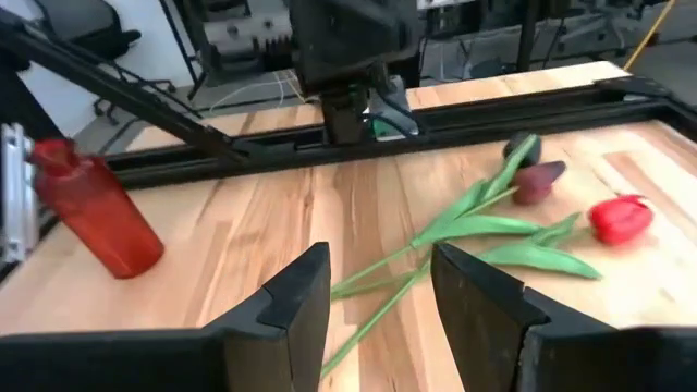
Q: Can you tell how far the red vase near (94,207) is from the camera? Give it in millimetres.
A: 291 millimetres
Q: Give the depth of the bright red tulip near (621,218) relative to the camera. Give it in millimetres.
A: 275 millimetres
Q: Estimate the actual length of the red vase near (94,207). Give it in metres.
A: 0.139 metres
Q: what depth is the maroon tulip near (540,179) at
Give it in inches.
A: 12.5 inches
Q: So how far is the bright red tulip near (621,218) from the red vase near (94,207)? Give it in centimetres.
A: 42.7 centimetres
